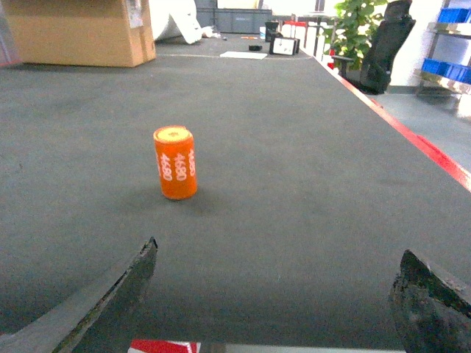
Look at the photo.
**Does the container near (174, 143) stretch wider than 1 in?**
Yes

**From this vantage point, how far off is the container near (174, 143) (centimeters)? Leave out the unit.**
33.0

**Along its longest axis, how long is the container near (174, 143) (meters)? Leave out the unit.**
0.089

